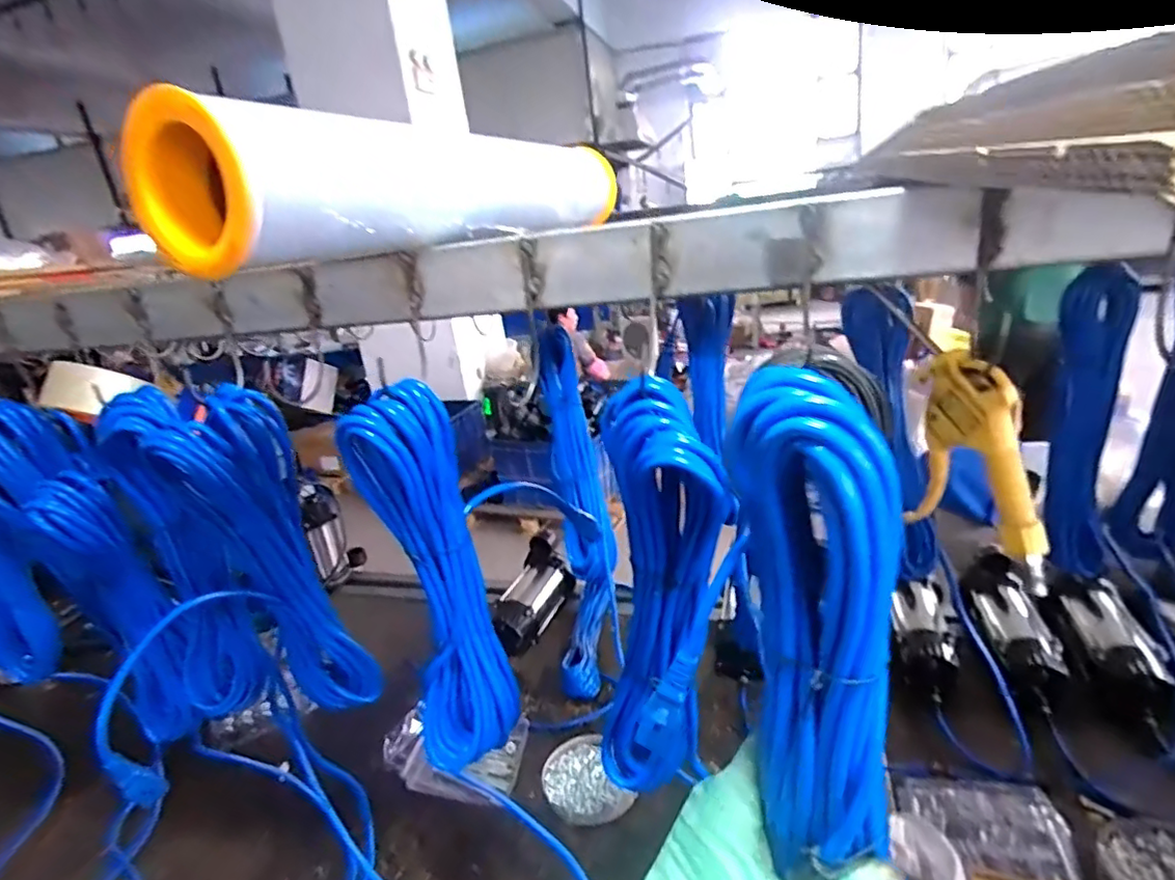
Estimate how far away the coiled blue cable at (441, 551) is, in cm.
53.3
